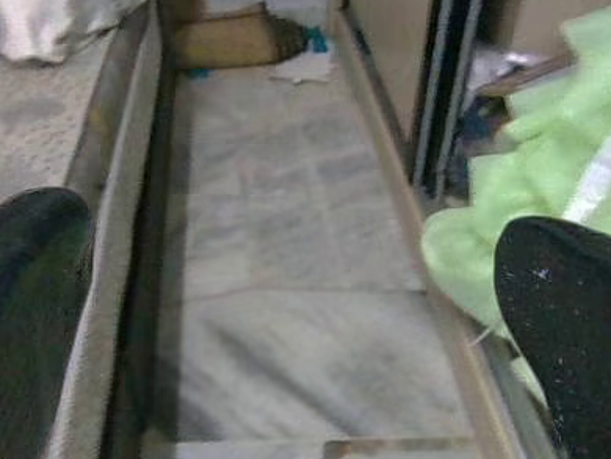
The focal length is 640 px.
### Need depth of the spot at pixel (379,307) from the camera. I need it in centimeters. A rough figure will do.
111

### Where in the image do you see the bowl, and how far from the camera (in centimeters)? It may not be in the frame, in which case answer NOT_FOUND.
NOT_FOUND

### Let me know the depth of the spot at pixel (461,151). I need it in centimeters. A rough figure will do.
113

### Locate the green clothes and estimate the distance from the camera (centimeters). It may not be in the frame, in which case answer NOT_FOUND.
(603,155), 66 centimetres

